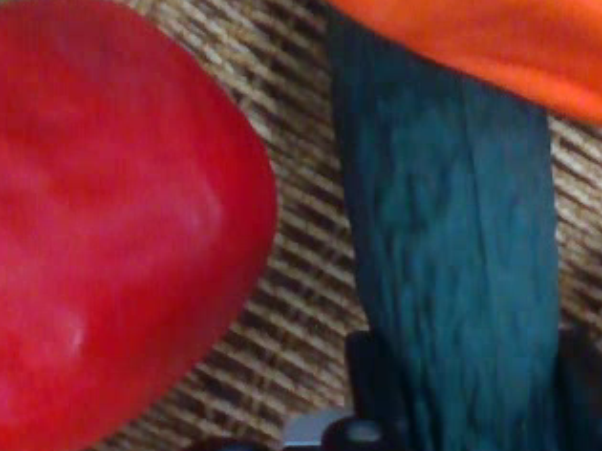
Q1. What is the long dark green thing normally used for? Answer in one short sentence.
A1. It looks like a cucumber, which is normally eaten as food, often in salads.

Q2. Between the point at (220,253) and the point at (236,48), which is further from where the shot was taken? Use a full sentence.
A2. In terms of distance to the camera, between the point at (236,48) and the point at (220,253) the larger belongs to the point at (236,48).

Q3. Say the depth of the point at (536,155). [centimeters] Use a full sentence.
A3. The point at (536,155) lies at roughly 18.1 centimeters from the camera.

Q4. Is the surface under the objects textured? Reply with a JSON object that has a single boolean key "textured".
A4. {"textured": true}

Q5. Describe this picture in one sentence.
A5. A close-up shows a shiny red vegetable that looks like a pepper or tomato, a long dark green one that looks like a cucumber, and part of a bright orange object on a woven tan and brown surface, with dark gripper parts at the bottom.

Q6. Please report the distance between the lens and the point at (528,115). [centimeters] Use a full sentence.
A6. Looking through the camera, the point at (528,115) is about 18.1 centimeters away.

